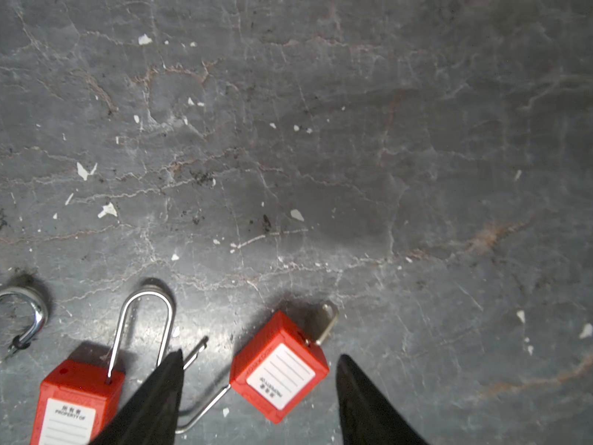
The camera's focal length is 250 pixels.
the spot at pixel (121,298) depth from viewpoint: 14.0 centimetres
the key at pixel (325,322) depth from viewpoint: 15.4 centimetres
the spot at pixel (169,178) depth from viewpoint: 13.6 centimetres
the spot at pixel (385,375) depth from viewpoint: 17.8 centimetres
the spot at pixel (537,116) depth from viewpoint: 17.0 centimetres
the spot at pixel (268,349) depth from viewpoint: 13.9 centimetres
